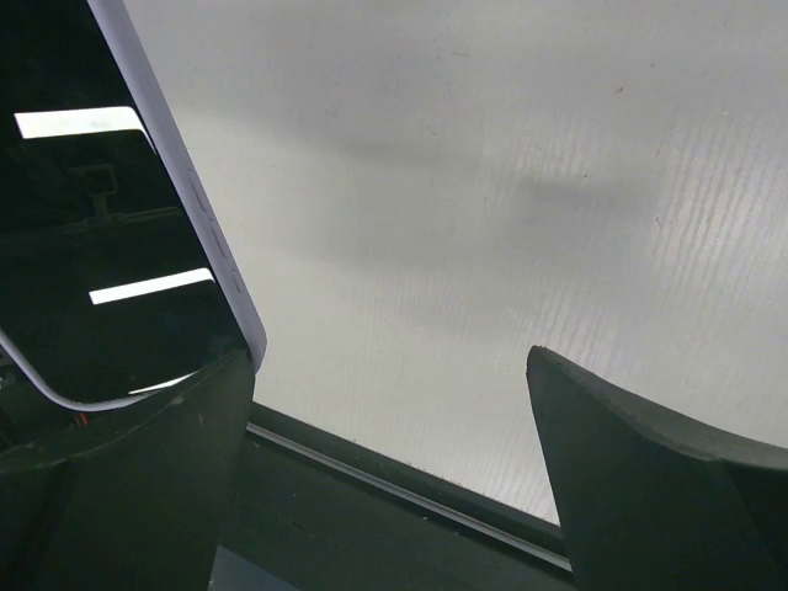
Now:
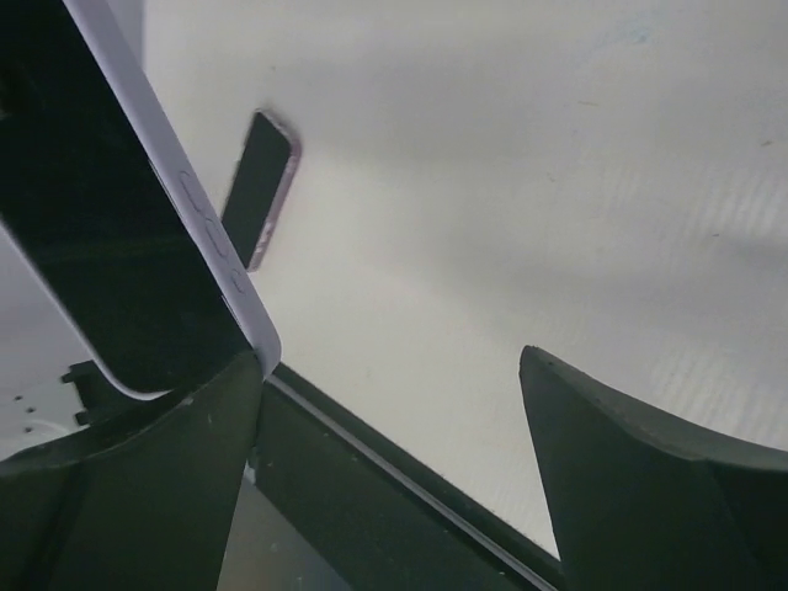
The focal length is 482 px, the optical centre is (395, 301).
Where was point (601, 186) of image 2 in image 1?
[481, 136]
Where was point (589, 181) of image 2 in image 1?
[469, 132]
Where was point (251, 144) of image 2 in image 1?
hidden
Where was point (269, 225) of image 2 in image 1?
hidden
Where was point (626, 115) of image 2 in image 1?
[498, 65]
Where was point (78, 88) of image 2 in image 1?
moved
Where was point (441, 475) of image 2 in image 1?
[352, 441]
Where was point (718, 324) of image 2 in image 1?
[593, 256]
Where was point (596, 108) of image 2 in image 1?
[469, 59]
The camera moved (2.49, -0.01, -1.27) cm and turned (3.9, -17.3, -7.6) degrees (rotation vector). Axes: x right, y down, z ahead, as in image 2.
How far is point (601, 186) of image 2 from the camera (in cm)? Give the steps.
Match in image 1: (481, 136)
Lens distortion: small
Without the rotation = (481, 136) rotated by (-3.9, 17.3, 7.6) degrees = (663, 180)
Shift in x = 663 - 601 = 62 px
Pixels from centre = 663 - 395 = 268 px
Depth = (focal length * move right - pixels from centre * move ahead) / shift = (482 * 2.49 - 268 * (-1.27)) / 62 = (1200.18 - (-340.36)) / 62 = 1540.54 / 62 = 24.8 cm
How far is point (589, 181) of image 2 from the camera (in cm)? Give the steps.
Match in image 1: (469, 132)
Lens distortion: small
Without the rotation = (469, 132) rotated by (-3.9, 17.3, 7.6) degrees = (649, 175)
Shift in x = 649 - 589 = 60 px
Pixels from centre = 649 - 395 = 254 px
Depth = (focal length * move right - pixels from centre * move ahead) / shift = (482 * 2.49 - 254 * (-1.27)) / 60 = (1200.18 - (-322.58)) / 60 = 1522.76 / 60 = 25.4 cm
